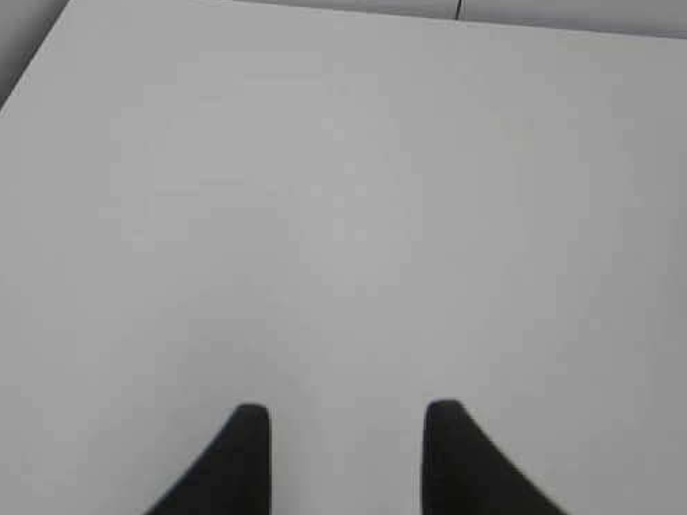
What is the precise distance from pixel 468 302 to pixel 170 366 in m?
0.200

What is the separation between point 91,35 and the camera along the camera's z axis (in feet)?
2.129

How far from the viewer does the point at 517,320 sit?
0.459 m

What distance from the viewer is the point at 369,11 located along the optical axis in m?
0.708

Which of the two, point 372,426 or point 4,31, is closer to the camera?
point 372,426

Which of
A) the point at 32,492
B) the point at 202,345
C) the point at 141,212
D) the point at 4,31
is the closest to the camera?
the point at 32,492

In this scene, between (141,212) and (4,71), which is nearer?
(141,212)

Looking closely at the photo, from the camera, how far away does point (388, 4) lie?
699 millimetres

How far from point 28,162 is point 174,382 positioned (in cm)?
23.4

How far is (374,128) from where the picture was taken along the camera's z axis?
0.589 metres

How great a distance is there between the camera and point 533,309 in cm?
46.7

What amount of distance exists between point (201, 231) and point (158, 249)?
34 mm

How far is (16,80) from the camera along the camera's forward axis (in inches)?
24.46

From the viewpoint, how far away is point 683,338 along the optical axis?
45.8cm

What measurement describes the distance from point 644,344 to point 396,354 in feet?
0.537

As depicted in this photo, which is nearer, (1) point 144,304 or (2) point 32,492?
(2) point 32,492

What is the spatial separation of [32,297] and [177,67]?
27.6 centimetres

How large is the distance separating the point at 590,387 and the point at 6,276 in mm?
381

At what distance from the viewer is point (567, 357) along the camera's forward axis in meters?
0.443

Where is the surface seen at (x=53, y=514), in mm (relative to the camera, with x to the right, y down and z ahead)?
(-149, 132, 354)

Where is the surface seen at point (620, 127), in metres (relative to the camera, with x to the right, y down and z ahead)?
(0.244, -0.115, 0.611)

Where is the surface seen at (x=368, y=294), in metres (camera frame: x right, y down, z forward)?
(0.017, 0.025, 0.466)

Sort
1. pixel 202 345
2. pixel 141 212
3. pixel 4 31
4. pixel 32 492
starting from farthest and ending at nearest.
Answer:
pixel 4 31 > pixel 141 212 > pixel 202 345 > pixel 32 492
